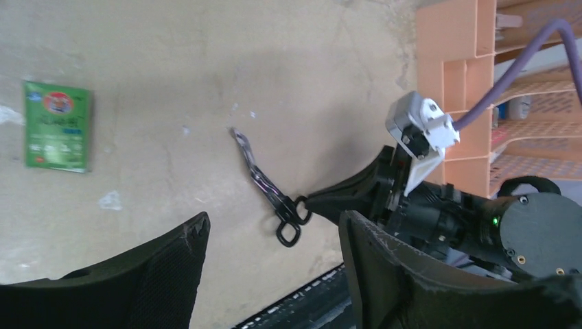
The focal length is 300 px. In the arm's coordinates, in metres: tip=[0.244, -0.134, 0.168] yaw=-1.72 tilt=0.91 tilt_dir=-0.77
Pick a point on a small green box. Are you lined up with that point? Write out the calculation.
Small green box: at (57, 104)
Going straight down, the gripper lands at: (183, 175)
Offset right in the picture ≈ -0.088 m
Offset up in the picture ≈ 0.060 m
Picture right, in the arm's axes = (cos(yaw), sin(yaw)) = (cos(-1.72), sin(-1.72)) = (-0.149, -0.989)
Picture up, in the arm's axes = (-sin(yaw), cos(yaw)) = (0.989, -0.149)
Move = offset right × picture right + offset up × picture up = -0.088 × (-0.149, -0.989) + 0.060 × (0.989, -0.149) = (0.072, 0.078) m
Target = tip + move = (0.244, -0.134) + (0.072, 0.078) = (0.316, -0.056) m
Distance to move = √(0.072² + 0.078²) = 0.106 m
Lined up (within 0.02 m)? 0.106 ≥ 0.02, so no
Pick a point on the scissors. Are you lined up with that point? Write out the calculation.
Scissors: at (283, 205)
Going straight down, the gripper lands at: (183, 175)
Offset right in the picture ≈ 0.110 m
Offset up in the picture ≈ -0.044 m
Picture right, in the arm's axes = (cos(yaw), sin(yaw)) = (cos(-1.72), sin(-1.72)) = (-0.149, -0.989)
Picture up, in the arm's axes = (-sin(yaw), cos(yaw)) = (0.989, -0.149)
Move = offset right × picture right + offset up × picture up = 0.110 × (-0.149, -0.989) + (-0.044) × (0.989, -0.149) = (-0.060, -0.102) m
Target = tip + move = (0.244, -0.134) + (-0.060, -0.102) = (0.184, -0.236) m
Distance to move = √((-0.060)² + (-0.102)²) = 0.118 m
Lined up (within 0.02 m)? 0.118 ≥ 0.02, so no
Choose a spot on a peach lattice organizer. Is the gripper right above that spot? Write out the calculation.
Peach lattice organizer: at (459, 42)
Going straight down, the gripper lands at: (183, 175)
Offset right in the picture ≈ 0.370 m
Offset up in the picture ≈ 0.168 m
Picture right, in the arm's axes = (cos(yaw), sin(yaw)) = (cos(-1.72), sin(-1.72)) = (-0.149, -0.989)
Picture up, in the arm's axes = (-sin(yaw), cos(yaw)) = (0.989, -0.149)
Move = offset right × picture right + offset up × picture up = 0.370 × (-0.149, -0.989) + 0.168 × (0.989, -0.149) = (0.111, -0.391) m
Target = tip + move = (0.244, -0.134) + (0.111, -0.391) = (0.355, -0.525) m
Distance to move = √(0.111² + (-0.391)²) = 0.406 m
Lined up (within 0.02 m)? 0.406 ≥ 0.02, so no
